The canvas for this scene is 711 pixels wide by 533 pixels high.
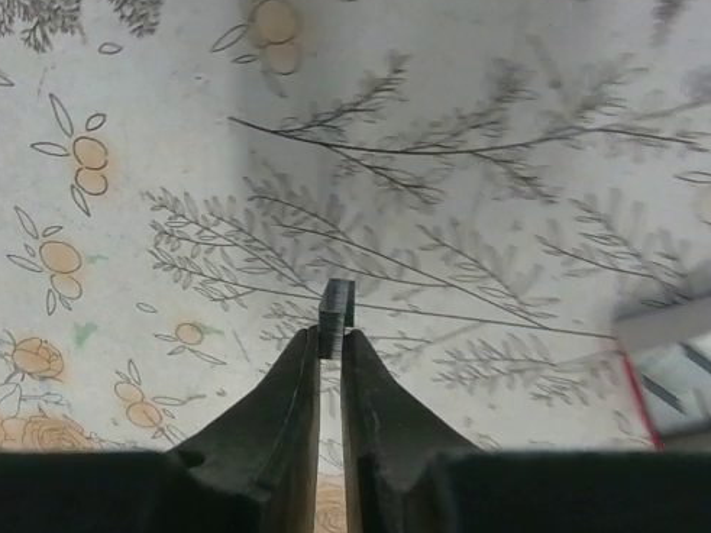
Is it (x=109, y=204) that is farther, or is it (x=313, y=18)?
(x=109, y=204)

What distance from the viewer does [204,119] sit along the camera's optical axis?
14.9 cm

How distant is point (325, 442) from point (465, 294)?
0.071m

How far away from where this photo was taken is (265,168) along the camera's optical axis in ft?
0.502

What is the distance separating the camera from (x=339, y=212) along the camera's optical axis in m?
0.156

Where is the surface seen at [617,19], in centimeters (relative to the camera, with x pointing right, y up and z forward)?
(5.2, 4.9, 12.5)

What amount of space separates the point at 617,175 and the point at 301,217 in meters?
0.074

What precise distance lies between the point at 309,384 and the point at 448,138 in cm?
6.5

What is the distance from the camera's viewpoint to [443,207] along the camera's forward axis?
0.495 feet

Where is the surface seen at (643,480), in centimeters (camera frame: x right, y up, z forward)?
(1.5, -1.1, 3.3)

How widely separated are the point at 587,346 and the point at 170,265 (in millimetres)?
114

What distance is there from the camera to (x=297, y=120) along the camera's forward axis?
0.145 metres

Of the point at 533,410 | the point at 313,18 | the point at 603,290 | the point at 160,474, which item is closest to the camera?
the point at 160,474

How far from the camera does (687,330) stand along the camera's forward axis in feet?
0.508

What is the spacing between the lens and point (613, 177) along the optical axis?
141mm

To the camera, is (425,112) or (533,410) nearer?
(425,112)

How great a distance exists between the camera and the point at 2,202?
0.560 ft

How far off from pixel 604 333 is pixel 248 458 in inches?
4.58

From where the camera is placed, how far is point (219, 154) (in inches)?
6.02

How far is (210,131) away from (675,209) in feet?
0.357

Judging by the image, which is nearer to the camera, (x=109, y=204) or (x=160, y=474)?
(x=160, y=474)

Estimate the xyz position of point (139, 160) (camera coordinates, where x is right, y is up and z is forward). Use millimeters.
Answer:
(-55, 27, 157)

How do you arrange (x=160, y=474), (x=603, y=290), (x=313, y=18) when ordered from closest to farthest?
(x=160, y=474) → (x=313, y=18) → (x=603, y=290)
